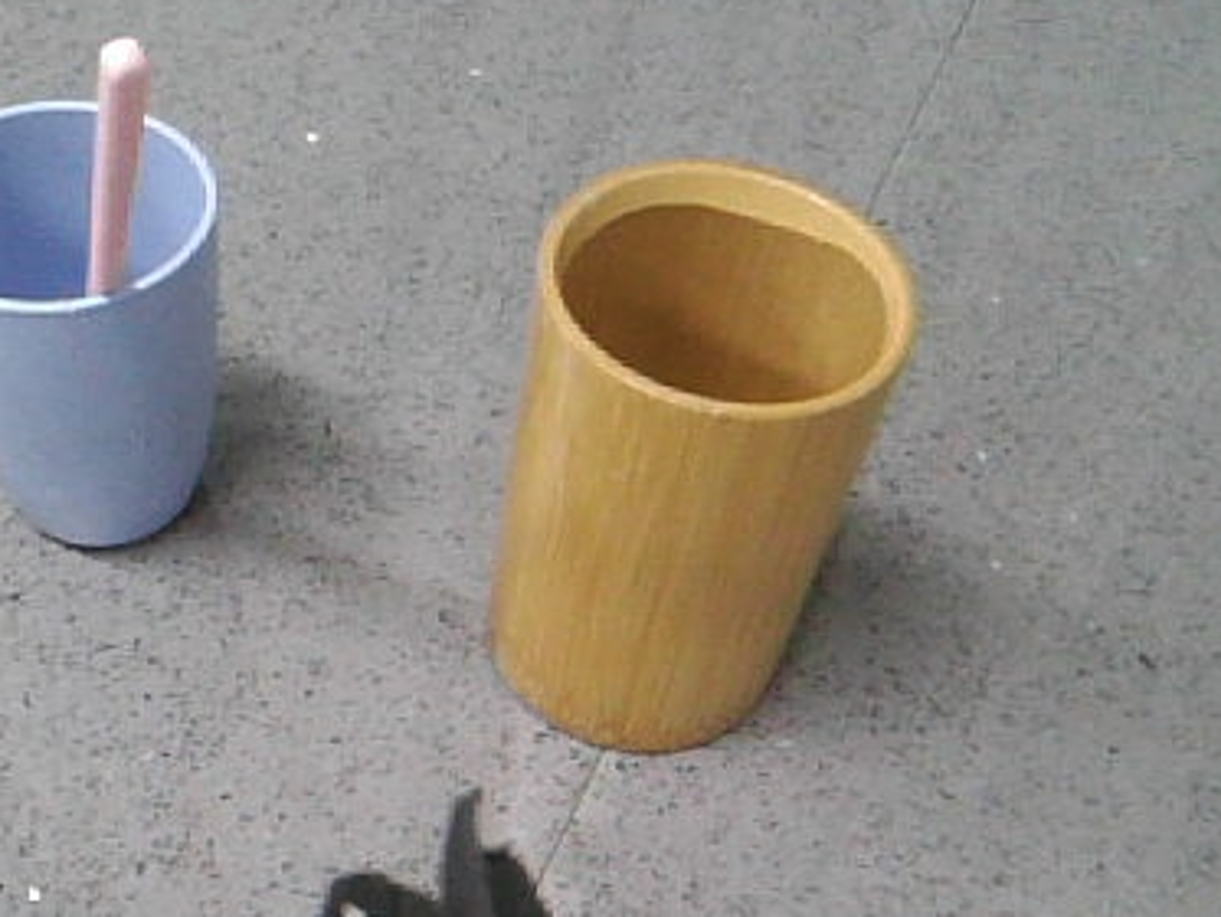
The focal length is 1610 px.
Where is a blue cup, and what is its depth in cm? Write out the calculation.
Location: (90, 391)
Edge pixels: (54, 103), (54, 535)
Span in the image = 535 - 103 = 432 px
Real span ~ 11.6 cm
Depth = focal length * real span / span in the image = 1610 * 11.6 / 432 = 43.2 cm
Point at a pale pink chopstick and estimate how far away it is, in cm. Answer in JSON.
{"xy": [126, 70], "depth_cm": 27.4}
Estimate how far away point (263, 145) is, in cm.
57.9
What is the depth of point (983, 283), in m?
0.546
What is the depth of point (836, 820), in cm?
41.4
